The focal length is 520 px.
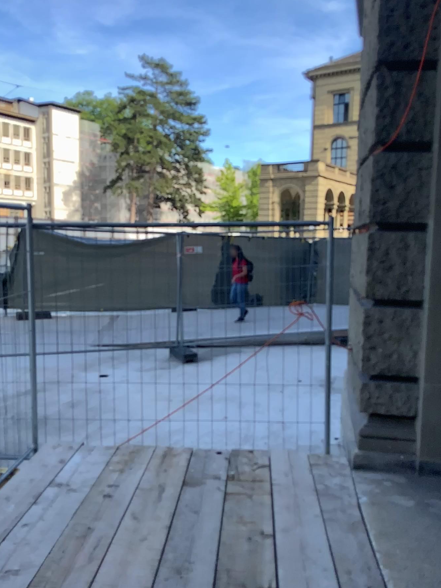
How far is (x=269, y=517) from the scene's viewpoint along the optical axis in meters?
2.95

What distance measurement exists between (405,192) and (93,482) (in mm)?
2722

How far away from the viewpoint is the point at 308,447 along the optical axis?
4564 millimetres

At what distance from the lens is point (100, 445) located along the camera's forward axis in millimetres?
3901

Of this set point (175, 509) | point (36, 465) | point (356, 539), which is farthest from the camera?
point (36, 465)

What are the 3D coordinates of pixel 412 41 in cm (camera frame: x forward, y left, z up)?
(328, -122, 159)

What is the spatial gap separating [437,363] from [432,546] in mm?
1091

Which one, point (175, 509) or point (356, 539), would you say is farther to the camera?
point (175, 509)

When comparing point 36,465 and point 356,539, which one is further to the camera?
point 36,465

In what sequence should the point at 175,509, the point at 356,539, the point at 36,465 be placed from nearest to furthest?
the point at 356,539 → the point at 175,509 → the point at 36,465

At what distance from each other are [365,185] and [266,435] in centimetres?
256

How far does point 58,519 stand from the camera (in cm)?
290

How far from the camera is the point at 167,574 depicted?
2.45 meters

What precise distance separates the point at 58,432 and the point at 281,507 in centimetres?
194

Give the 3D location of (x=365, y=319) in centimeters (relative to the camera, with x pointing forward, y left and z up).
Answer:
(354, -98, -17)

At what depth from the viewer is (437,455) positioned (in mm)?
3433

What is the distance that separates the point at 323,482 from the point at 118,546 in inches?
54.4

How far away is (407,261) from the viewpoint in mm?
3414

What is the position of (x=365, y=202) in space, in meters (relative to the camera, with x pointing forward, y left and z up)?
(3.47, -0.97, 0.61)

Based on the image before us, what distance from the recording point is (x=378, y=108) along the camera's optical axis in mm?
3396

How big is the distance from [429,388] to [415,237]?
0.98 metres

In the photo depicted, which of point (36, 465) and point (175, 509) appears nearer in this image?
point (175, 509)

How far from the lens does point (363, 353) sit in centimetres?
356
